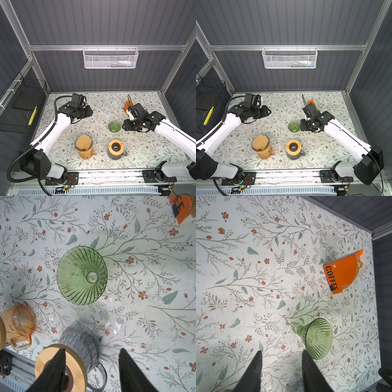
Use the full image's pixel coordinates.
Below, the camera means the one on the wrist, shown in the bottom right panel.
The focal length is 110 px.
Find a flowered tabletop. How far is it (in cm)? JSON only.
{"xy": [209, 297], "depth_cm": 24.7}
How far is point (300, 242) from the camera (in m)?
0.377
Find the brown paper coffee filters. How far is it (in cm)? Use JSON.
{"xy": [360, 263], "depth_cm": 34.9}
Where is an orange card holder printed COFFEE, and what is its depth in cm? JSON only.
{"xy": [342, 272], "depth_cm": 36.6}
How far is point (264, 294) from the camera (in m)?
0.306
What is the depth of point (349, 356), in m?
0.451
